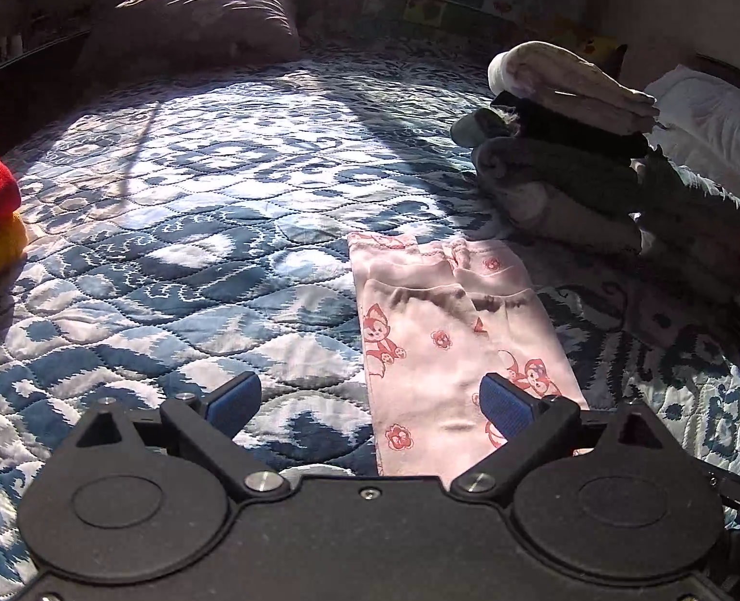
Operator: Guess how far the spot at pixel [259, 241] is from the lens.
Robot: 11.7 inches, roughly.
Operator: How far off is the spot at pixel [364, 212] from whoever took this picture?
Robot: Somewhere near 13.9 inches.
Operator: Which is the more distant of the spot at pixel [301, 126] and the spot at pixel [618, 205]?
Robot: The spot at pixel [301, 126] is further.
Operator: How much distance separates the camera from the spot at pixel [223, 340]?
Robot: It's 8.8 inches away.
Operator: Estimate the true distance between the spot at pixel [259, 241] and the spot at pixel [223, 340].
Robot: My estimate is 4.2 inches.
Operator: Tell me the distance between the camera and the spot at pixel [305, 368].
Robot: That's 8.7 inches.
